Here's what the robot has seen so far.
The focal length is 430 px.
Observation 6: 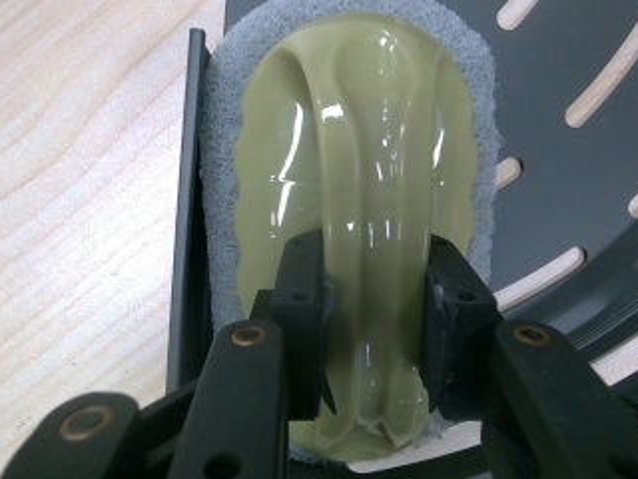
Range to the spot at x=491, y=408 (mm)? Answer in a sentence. The range from the camera to the spot at x=491, y=408 is 74 millimetres.
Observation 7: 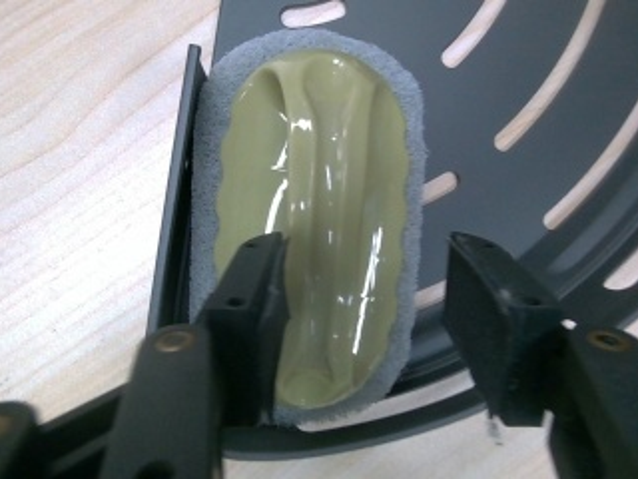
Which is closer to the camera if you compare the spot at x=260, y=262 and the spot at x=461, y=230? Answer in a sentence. In this photo, of the spot at x=260, y=262 and the spot at x=461, y=230, the one closer to the camera is the spot at x=260, y=262.
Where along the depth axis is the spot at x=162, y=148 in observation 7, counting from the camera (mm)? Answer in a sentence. The spot at x=162, y=148 in observation 7 lies at roughly 164 millimetres from the camera.
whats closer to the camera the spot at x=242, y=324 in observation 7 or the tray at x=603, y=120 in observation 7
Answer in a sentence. Measured from the camera, the closer of the spot at x=242, y=324 in observation 7 and the tray at x=603, y=120 in observation 7 is the spot at x=242, y=324 in observation 7.
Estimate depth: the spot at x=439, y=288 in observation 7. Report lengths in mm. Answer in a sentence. From the look of it, the spot at x=439, y=288 in observation 7 is 181 millimetres from the camera.
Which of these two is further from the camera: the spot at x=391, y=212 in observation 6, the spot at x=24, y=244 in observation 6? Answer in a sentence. Depth comparison of the spot at x=391, y=212 in observation 6 and the spot at x=24, y=244 in observation 6: the farther is the spot at x=24, y=244 in observation 6.
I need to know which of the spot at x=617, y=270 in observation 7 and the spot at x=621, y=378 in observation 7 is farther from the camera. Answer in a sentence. Of the spot at x=617, y=270 in observation 7 and the spot at x=621, y=378 in observation 7, the camera is farther from the spot at x=617, y=270 in observation 7.
